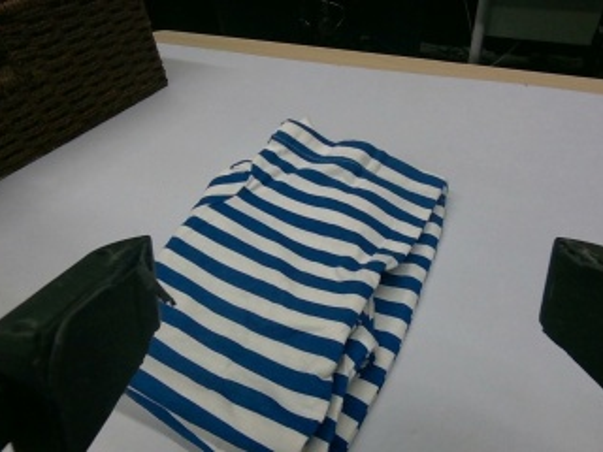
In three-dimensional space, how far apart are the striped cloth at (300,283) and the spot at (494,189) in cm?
16.4
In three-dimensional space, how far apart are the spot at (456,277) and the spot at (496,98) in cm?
23.1
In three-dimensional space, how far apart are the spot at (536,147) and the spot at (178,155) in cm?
29.9
